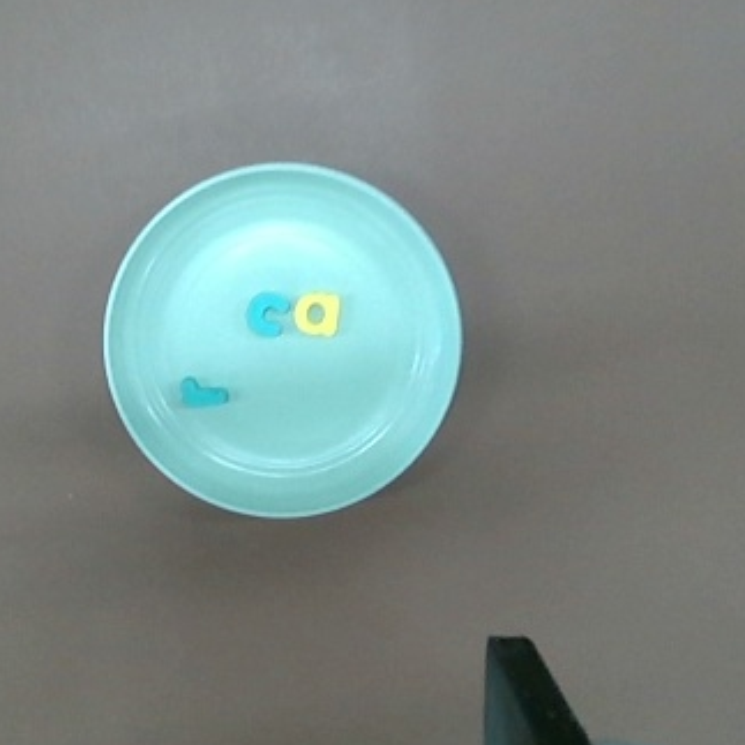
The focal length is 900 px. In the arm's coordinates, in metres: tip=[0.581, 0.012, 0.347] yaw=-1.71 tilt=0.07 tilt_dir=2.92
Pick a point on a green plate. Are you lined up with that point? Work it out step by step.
Green plate: pixel (287, 333)
Spot straight below the gripper: (267, 334)
Offset right in the image ≈ 0.011 m
Offset up in the image ≈ 0.000 m
Image right, in the arm's axes = (cos(yaw), sin(yaw)) = (cos(-1.71), sin(-1.71)) = (-0.139, -0.990)
Image up, in the arm's axes = (-sin(yaw), cos(yaw)) = (0.990, -0.139)
Move = offset right · image right + offset up · image up = 0.011 · (-0.139, -0.990) + 0.000 · (0.990, -0.139) = (-0.002, -0.011) m
Goal = tip + move = (0.581, 0.012) + (-0.002, -0.011) = (0.579, 0.001) m
Length of the move = √((-0.002)² + (-0.011)²) = 0.011 m
Lined up (within 0.02 m)? 0.011 < 0.02, so yes
